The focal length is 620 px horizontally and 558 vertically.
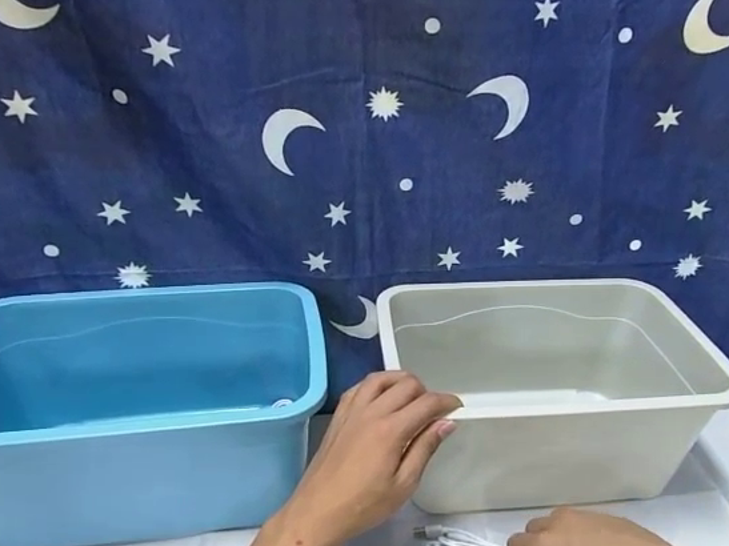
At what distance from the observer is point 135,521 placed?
55.9 cm

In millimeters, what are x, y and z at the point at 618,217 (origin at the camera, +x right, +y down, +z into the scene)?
(284, -69, 682)

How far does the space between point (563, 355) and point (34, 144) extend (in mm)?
602

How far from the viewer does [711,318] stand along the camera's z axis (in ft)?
2.497

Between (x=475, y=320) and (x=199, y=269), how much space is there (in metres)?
0.310

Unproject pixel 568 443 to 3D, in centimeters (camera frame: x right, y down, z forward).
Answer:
(20.0, 18.5, 59.1)

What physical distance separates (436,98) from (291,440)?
0.380m

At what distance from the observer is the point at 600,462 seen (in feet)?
1.920

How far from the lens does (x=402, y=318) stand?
0.708 meters

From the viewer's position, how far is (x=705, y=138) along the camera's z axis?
642 millimetres

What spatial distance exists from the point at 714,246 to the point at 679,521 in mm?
344

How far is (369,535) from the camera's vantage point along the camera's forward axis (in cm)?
58.5

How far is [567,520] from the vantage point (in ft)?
1.439

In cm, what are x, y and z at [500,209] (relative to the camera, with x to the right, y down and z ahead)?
(14.9, -7.7, 67.3)

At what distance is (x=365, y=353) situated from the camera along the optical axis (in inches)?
29.25

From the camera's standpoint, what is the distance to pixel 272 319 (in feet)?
2.271

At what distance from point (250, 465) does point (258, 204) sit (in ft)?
0.899
